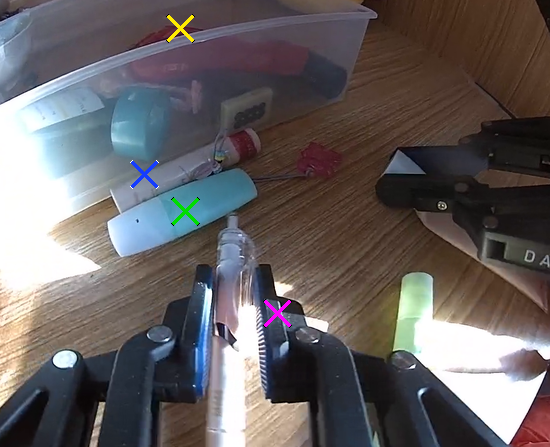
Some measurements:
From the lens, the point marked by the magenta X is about 3.7 inches away.
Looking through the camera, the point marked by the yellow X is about 7.9 inches away.
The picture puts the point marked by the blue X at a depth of 5.5 inches.
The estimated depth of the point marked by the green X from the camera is 5.3 inches.
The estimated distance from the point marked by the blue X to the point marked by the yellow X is 5.6 inches.
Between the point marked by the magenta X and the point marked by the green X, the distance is 2.6 inches.
